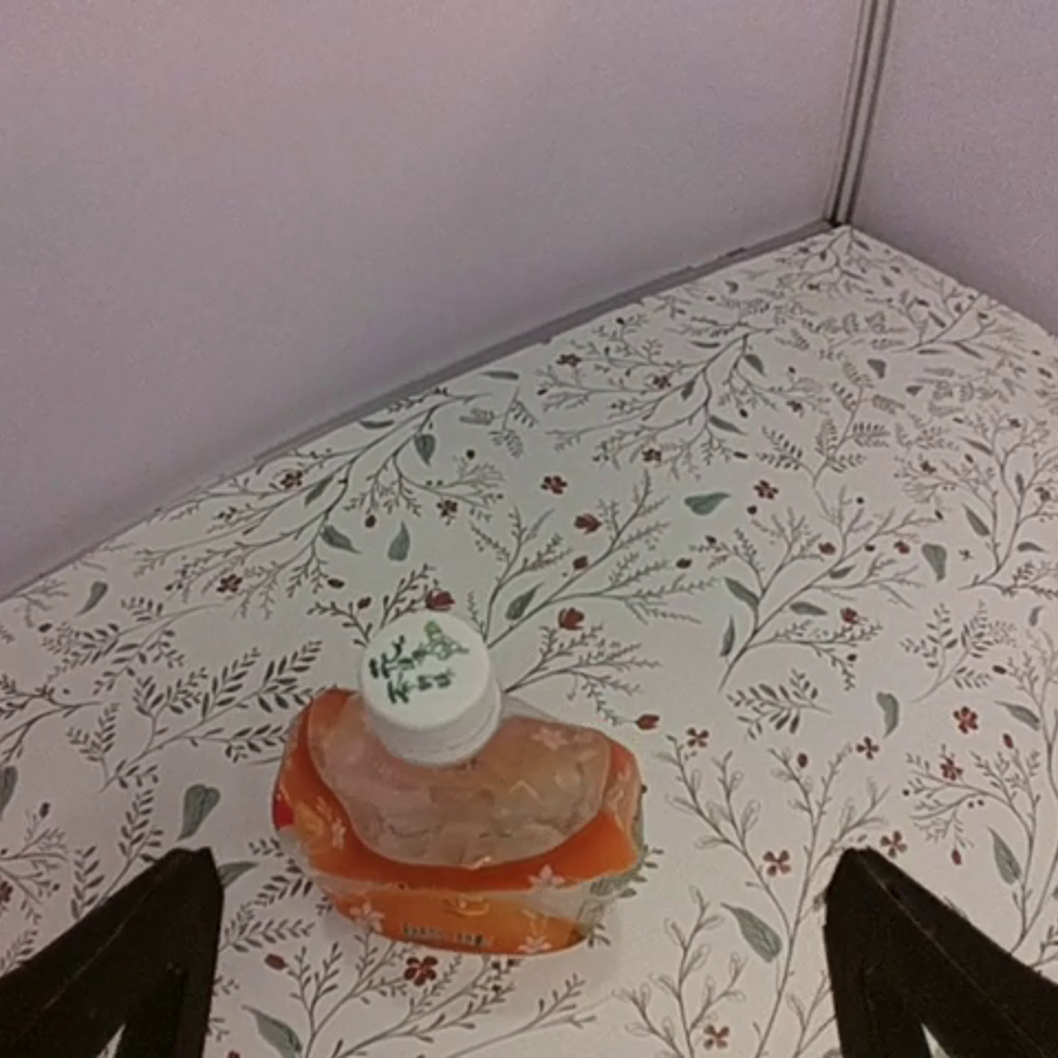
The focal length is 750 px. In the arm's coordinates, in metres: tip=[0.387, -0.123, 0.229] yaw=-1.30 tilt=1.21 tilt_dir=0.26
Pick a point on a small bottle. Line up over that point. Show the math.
Small bottle: at (466, 821)
Going straight down, the gripper lands at: (515, 1036)
Offset right in the image ≈ -0.013 m
Offset up in the image ≈ 0.042 m
Image right, in the arm's axes = (cos(yaw), sin(yaw)) = (cos(-1.30), sin(-1.30)) = (0.267, -0.964)
Image up, in the arm's axes = (-sin(yaw), cos(yaw)) = (0.964, 0.267)
Move = offset right × image right + offset up × image up = -0.013 × (0.267, -0.964) + 0.042 × (0.964, 0.267) = (0.037, 0.024) m
New position = tip + move = (0.387, -0.123) + (0.037, 0.024) = (0.424, -0.099) m
Length of the move = √(0.037² + 0.024²) = 0.044 m
Lined up to begin with (within 0.02 m)? 0.044 ≥ 0.02, so no
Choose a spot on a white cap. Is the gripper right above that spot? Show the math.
White cap: at (430, 695)
Going straight down, the gripper lands at: (515, 1036)
Offset right in the image ≈ -0.019 m
Offset up in the image ≈ 0.052 m
Image right, in the arm's axes = (cos(yaw), sin(yaw)) = (cos(-1.30), sin(-1.30)) = (0.267, -0.964)
Image up, in the arm's axes = (-sin(yaw), cos(yaw)) = (0.964, 0.267)
Move = offset right × image right + offset up × image up = -0.019 × (0.267, -0.964) + 0.052 × (0.964, 0.267) = (0.045, 0.032) m
New position = tip + move = (0.387, -0.123) + (0.045, 0.032) = (0.432, -0.091) m
Length of the move = √(0.045² + 0.032²) = 0.055 m
Lined up (within 0.02 m)? 0.055 ≥ 0.02, so no
